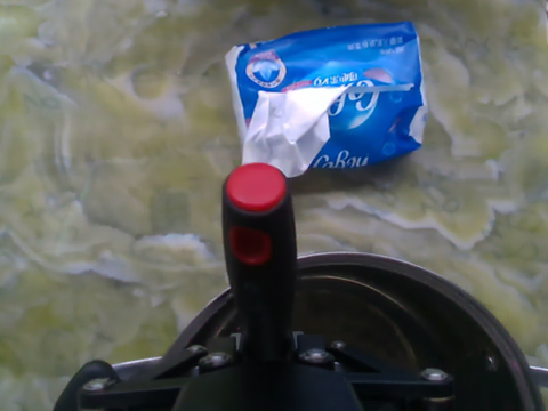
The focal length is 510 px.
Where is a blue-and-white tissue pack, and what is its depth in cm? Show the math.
Pixel: (331, 110)
Opposite edges: (235, 112), (424, 85)
Apparent size = √((424 − 235)² + (112 − 85)²) = 191 px
True size ≈ 14.3 cm
Distance = focal length × true size / apparent size = 510 × 14.3 / 191 = 38.2 cm
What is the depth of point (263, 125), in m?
0.38
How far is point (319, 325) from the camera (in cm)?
40.4
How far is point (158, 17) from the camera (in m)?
0.42
